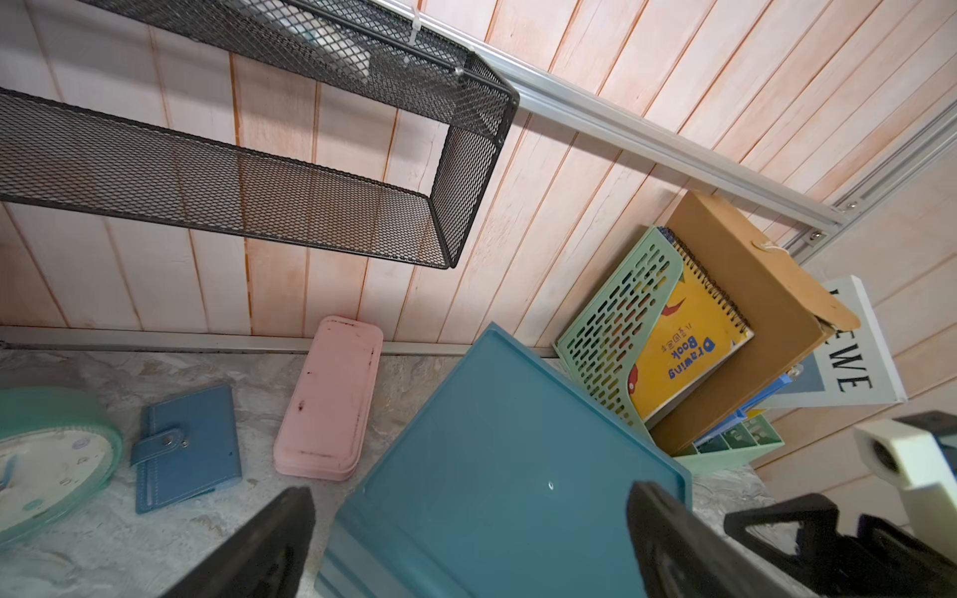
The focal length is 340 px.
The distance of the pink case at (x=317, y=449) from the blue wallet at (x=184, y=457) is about 119 millimeters.
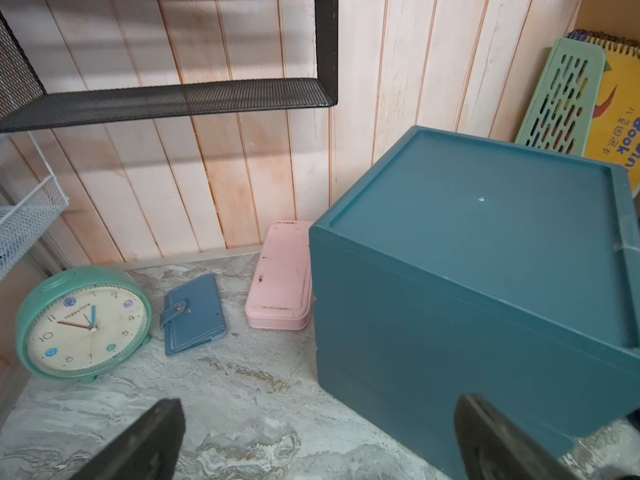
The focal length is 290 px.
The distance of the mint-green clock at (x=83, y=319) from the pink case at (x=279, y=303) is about 221 millimeters.
